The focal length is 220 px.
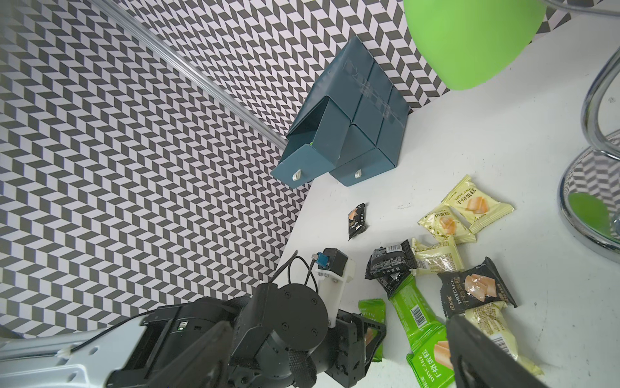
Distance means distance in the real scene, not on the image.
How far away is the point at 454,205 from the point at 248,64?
68.5 cm

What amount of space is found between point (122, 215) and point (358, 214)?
67.0 centimetres

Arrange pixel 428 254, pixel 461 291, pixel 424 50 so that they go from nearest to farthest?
pixel 424 50, pixel 461 291, pixel 428 254

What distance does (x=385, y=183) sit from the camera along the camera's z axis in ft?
1.68

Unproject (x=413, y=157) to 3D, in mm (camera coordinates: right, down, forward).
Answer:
(200, -92, 482)

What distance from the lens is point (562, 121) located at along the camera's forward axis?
29.0 centimetres

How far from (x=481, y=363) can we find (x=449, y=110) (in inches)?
20.19

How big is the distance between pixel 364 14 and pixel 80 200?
83.0 cm

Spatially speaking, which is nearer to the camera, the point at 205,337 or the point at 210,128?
the point at 205,337

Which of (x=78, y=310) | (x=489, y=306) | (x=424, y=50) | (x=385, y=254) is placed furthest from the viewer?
(x=78, y=310)

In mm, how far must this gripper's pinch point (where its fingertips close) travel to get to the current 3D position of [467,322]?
52

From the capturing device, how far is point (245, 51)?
639 mm

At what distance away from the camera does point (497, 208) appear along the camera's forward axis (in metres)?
0.28

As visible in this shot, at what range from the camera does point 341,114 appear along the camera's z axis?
0.44 metres

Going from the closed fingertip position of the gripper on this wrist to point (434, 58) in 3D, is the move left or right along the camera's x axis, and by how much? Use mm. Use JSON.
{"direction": "right", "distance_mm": 99}

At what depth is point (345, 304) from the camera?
0.42 metres

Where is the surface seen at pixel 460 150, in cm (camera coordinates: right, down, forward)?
(25.1, -8.8, 39.7)

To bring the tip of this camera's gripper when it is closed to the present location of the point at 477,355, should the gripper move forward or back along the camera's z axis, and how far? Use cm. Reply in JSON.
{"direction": "back", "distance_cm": 2.1}

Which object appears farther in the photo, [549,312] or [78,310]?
[78,310]

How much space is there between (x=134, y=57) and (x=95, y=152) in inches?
12.31

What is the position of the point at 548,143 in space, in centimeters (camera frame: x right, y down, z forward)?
(30.2, -7.4, 29.0)

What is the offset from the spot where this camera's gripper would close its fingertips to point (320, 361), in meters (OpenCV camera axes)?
(-0.008, 0.090, 0.110)

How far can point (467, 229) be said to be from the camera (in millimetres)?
303

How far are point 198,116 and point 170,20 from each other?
0.838 ft

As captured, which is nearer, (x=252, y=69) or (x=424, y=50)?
(x=424, y=50)

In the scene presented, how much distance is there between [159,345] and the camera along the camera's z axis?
7.12 inches

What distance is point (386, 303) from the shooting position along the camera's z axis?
0.35 metres
